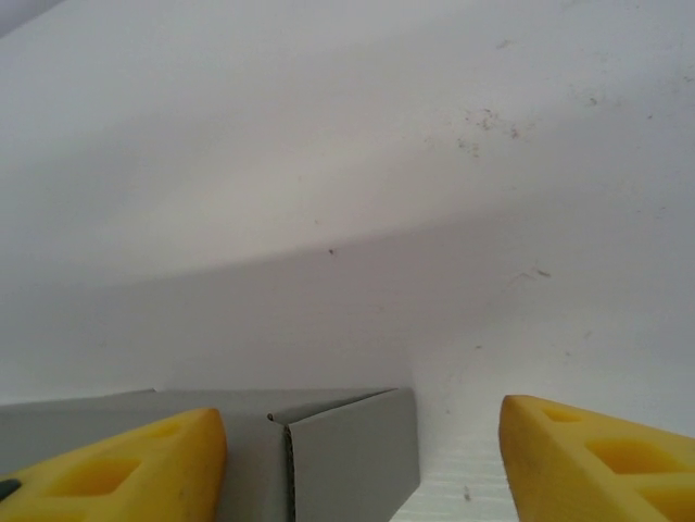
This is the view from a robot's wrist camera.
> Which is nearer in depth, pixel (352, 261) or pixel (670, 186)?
Pixel (670, 186)
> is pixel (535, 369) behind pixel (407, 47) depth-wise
No
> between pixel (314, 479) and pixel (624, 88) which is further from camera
Pixel (624, 88)
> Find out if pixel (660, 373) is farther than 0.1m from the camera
Yes
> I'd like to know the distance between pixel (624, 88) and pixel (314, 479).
0.201m
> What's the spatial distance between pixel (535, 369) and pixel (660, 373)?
0.042m
